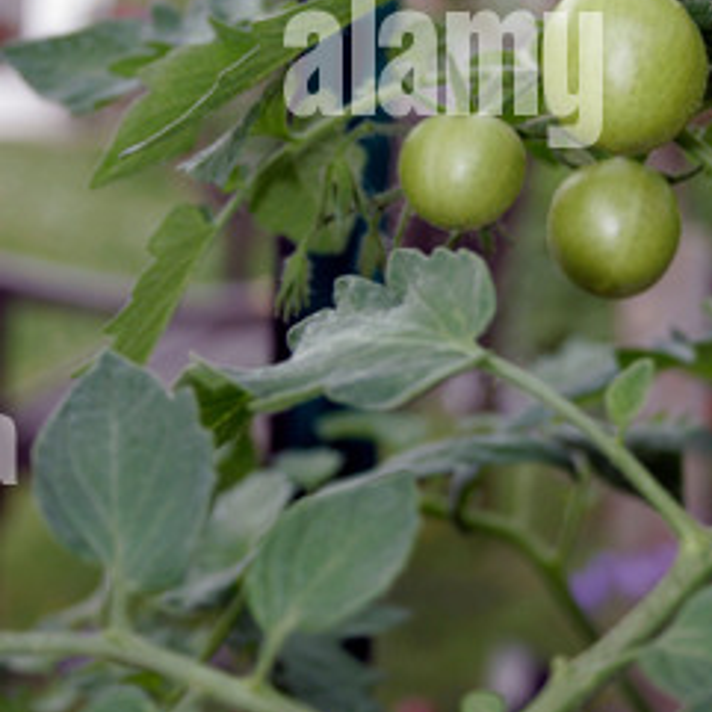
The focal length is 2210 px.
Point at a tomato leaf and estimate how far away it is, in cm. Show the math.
Pixel: (373, 341)
Endpoints: (211, 406), (494, 291)
Apparent span = sqrt((494 - 211)^2 + (406 - 291)^2) = 305 px
True span ≈ 5.3 cm
Distance = focal length * true span / apparent span = 2210 * 5.3 / 305 = 38.4 cm
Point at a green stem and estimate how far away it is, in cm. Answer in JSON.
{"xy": [683, 586], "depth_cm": 38.9}
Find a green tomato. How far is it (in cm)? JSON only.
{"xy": [627, 63], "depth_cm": 38.9}
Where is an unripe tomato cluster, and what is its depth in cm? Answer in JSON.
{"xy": [642, 60], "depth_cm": 38.9}
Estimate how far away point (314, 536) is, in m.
0.362
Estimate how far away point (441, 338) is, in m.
0.386
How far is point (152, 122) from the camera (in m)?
0.418
